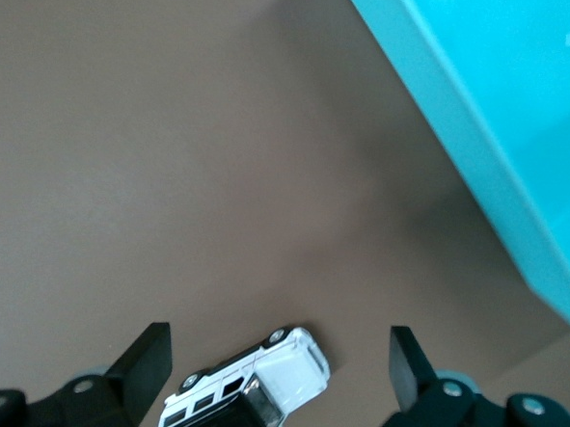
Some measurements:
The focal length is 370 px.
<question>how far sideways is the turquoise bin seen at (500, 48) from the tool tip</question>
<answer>14.8 cm right</answer>
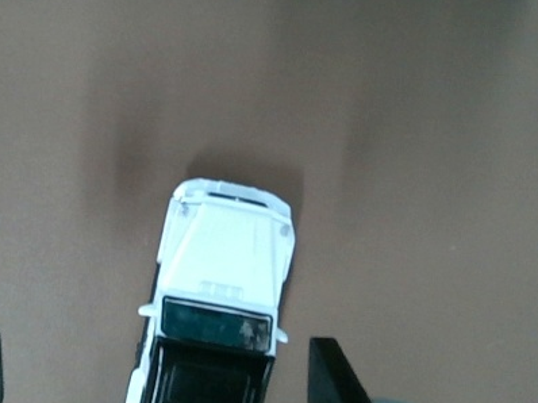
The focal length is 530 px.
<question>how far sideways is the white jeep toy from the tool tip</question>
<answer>1.8 cm right</answer>
